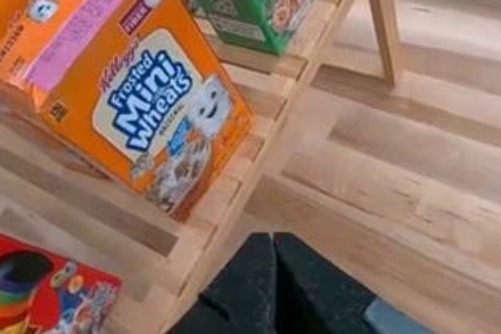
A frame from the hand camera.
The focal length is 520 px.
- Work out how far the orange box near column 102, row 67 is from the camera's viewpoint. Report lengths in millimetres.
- 192 millimetres
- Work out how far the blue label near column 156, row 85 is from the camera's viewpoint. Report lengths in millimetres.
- 217 millimetres
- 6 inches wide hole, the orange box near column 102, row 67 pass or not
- yes
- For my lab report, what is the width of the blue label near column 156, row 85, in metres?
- 0.04 metres
